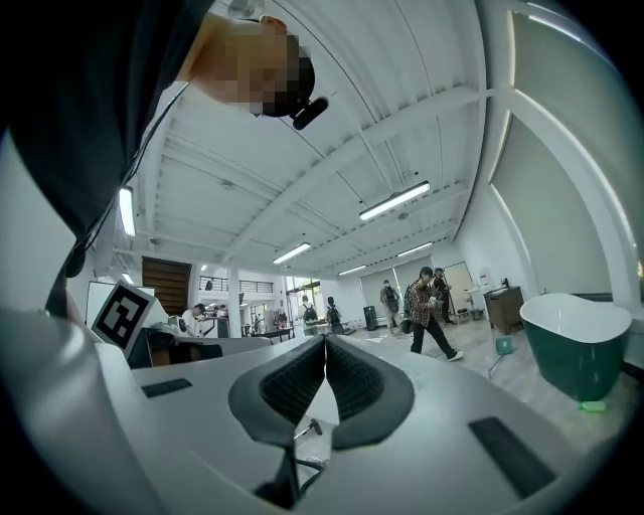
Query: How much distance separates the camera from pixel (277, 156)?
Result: around 1.58m
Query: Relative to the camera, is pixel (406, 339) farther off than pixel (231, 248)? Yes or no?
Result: yes
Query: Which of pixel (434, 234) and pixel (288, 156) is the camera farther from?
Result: pixel (434, 234)
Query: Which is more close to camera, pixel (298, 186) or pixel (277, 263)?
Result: pixel (298, 186)
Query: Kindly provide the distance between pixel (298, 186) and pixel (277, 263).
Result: around 2.30m
